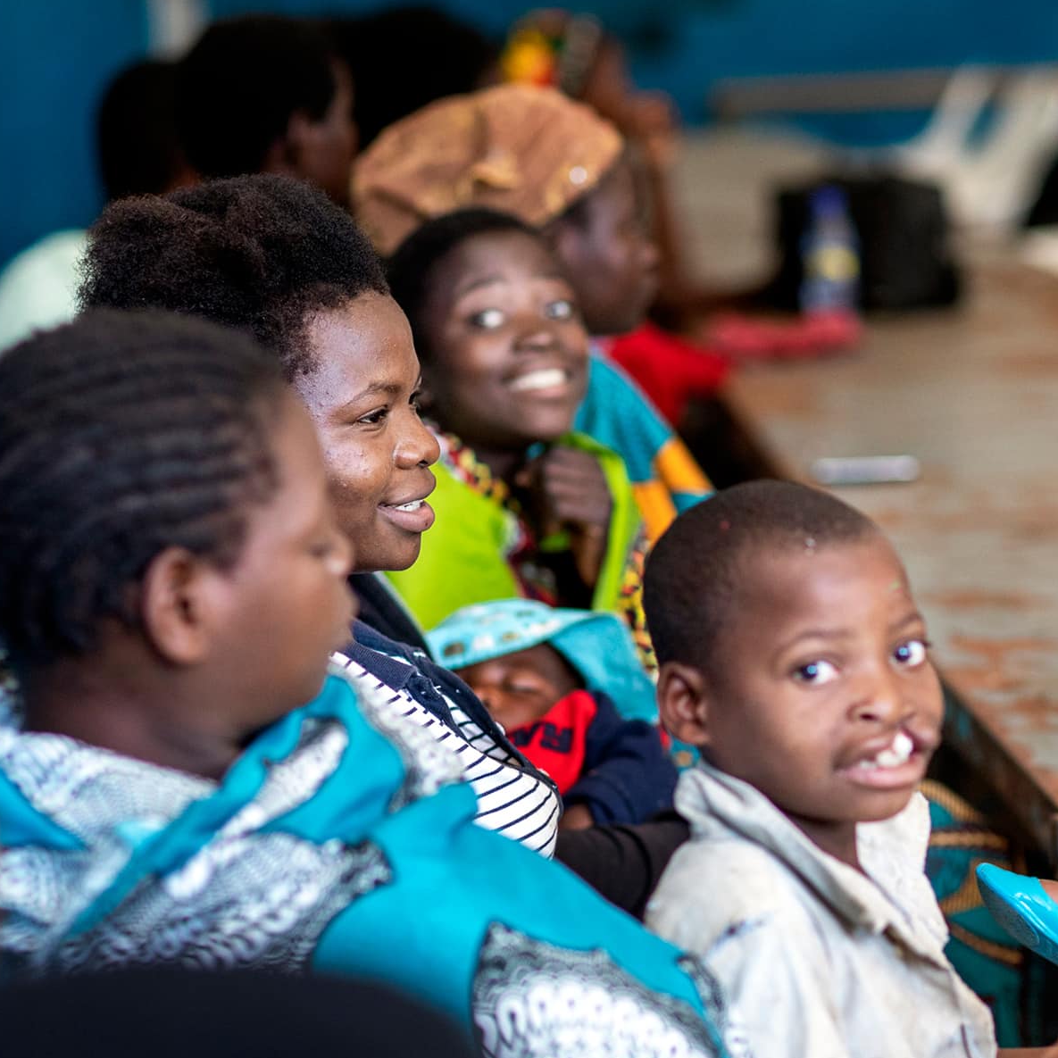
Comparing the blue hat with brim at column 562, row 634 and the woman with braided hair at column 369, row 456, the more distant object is the blue hat with brim.
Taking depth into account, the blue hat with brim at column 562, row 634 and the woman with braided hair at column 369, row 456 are 0.558m apart.
